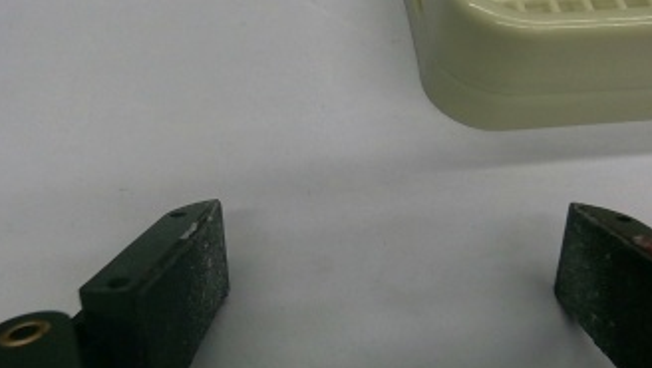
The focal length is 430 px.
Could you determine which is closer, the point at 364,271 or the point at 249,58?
the point at 364,271

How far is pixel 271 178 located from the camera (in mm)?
117

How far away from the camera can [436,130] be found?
12.2cm

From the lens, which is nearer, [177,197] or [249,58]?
[177,197]

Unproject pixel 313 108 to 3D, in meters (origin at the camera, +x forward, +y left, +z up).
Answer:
(0.129, 0.004, 0.022)

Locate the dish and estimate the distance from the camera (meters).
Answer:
[585, 54], 0.100 meters

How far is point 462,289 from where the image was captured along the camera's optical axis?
0.10 meters

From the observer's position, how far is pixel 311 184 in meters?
0.12

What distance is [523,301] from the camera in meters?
0.10

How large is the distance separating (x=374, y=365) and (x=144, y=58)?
117mm

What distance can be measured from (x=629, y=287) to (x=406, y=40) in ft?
0.33

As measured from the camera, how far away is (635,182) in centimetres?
11.0

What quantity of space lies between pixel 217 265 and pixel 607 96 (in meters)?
0.11

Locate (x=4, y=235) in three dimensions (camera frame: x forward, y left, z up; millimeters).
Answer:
(114, 82, -13)

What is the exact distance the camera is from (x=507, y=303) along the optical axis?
9.6 centimetres

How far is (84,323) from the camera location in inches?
2.49

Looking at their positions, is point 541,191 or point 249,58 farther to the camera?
point 249,58
